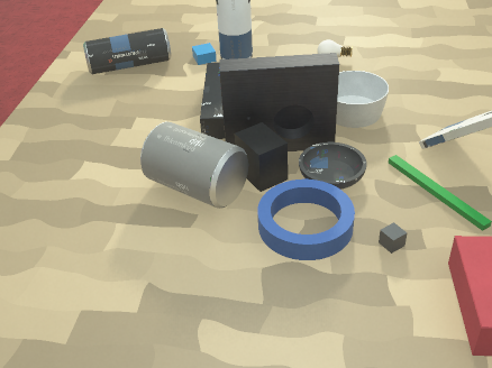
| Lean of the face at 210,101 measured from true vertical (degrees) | 90 |
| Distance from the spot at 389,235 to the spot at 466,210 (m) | 0.104 |
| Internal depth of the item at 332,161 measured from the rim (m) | 0.018 |
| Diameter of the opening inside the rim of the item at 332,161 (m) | 0.071 |
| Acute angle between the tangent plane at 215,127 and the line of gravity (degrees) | 0 |
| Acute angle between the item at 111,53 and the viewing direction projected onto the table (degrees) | 76 |
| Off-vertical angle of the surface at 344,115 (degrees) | 10 |
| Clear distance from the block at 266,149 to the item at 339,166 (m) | 0.014 |
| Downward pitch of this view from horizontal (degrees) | 40 |
